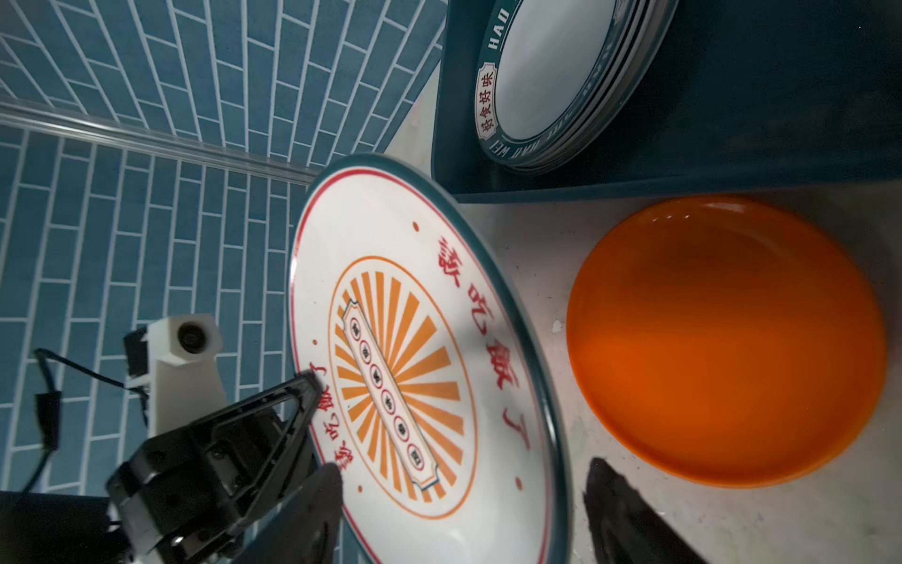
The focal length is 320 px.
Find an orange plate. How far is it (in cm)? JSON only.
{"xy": [728, 337], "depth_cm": 17.6}
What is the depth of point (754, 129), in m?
0.17
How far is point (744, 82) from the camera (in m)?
0.17
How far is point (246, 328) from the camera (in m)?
0.69
